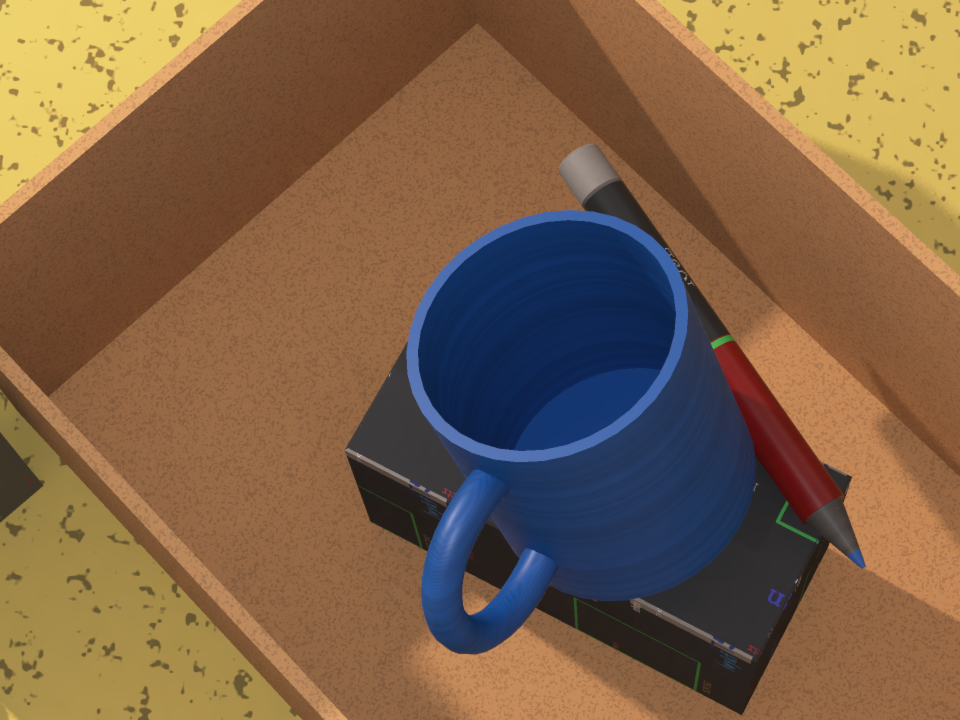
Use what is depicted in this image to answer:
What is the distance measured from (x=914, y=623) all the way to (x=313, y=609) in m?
0.181

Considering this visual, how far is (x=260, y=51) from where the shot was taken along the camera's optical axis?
697 millimetres

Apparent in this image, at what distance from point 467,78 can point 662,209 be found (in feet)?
0.257

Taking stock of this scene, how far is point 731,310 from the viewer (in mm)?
762

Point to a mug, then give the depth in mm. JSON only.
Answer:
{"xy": [557, 376], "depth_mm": 662}

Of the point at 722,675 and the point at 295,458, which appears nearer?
the point at 722,675

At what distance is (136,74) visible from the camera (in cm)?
80.3

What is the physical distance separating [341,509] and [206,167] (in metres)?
0.113

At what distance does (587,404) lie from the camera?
0.664 m

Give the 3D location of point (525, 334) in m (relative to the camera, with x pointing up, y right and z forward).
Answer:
(0.007, 0.012, 0.642)

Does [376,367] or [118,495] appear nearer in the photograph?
[118,495]

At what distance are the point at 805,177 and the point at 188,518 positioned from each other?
0.222m

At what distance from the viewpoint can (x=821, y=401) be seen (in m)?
0.751

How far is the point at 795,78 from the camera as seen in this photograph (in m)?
0.790

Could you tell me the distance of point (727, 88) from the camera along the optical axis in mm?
661

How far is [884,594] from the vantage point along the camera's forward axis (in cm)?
73.1

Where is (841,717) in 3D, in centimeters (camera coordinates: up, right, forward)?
(-10.6, 10.7, 72.0)

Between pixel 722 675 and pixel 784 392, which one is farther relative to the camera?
pixel 784 392
